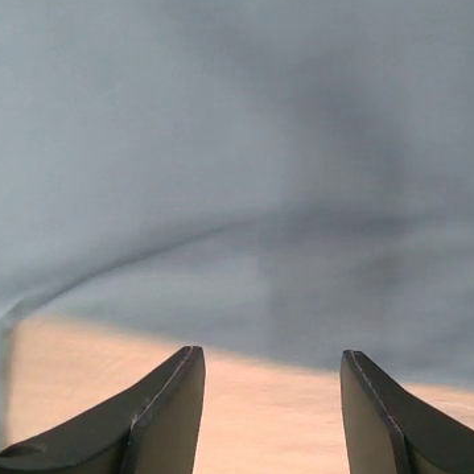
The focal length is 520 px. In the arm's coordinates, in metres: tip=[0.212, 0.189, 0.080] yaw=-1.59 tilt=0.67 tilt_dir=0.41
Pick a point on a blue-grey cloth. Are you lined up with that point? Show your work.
Blue-grey cloth: at (437, 178)
Spot straight below the gripper: (324, 300)
Offset right in the image ≈ 0.040 m
Offset up in the image ≈ 0.049 m
Image right, in the arm's axes = (cos(yaw), sin(yaw)) = (cos(-1.59), sin(-1.59)) = (-0.019, -1.000)
Image up, in the arm's axes = (-sin(yaw), cos(yaw)) = (1.000, -0.019)
Move = offset right × image right + offset up × image up = 0.040 × (-0.019, -1.000) + 0.049 × (1.000, -0.019) = (0.048, -0.041) m
Target = tip + move = (0.212, 0.189) + (0.048, -0.041) = (0.260, 0.148) m
Distance to move = √(0.048² + (-0.041)²) = 0.063 m
Lined up (within 0.02 m)? 0.063 ≥ 0.02, so no
